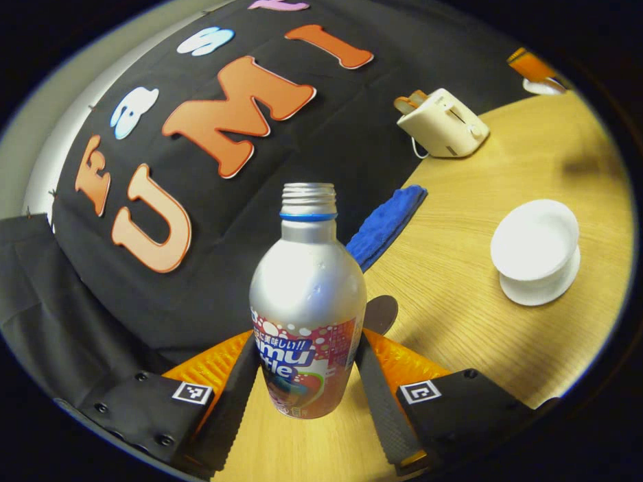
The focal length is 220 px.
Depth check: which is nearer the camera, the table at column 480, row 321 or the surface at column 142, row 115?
table at column 480, row 321
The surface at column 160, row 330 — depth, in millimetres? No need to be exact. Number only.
464
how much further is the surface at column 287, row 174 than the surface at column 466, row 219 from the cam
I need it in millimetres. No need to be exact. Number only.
219
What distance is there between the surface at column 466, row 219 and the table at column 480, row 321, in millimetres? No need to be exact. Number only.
164
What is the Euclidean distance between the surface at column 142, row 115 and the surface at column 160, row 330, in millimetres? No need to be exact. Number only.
741
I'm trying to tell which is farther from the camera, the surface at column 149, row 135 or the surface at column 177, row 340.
surface at column 177, row 340
